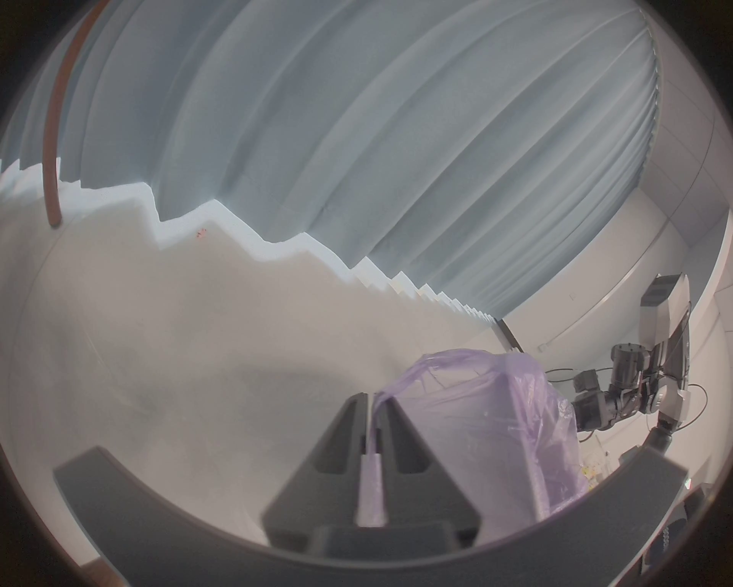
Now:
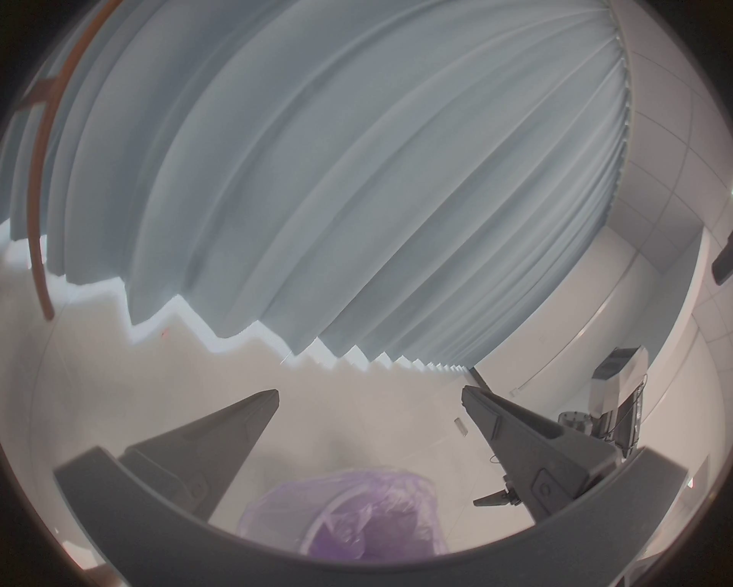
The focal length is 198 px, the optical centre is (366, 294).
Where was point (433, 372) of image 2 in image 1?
[469, 316]
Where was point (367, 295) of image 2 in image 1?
[424, 206]
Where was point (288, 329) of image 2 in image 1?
[340, 240]
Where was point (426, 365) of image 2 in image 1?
[463, 306]
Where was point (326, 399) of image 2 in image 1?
[382, 320]
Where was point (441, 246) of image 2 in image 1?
[502, 157]
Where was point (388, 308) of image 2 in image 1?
[447, 220]
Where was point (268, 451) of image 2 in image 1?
[331, 370]
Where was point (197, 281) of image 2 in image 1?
[242, 176]
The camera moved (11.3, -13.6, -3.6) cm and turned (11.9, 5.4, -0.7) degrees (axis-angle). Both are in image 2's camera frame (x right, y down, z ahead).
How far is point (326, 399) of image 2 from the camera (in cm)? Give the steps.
Same point in image 1: (382, 320)
Lens distortion: too large to triangulate
Depth ≈ 54.5 cm
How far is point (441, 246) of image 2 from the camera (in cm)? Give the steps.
Same point in image 1: (502, 157)
Lens distortion: too large to triangulate
Depth ≈ 53.6 cm
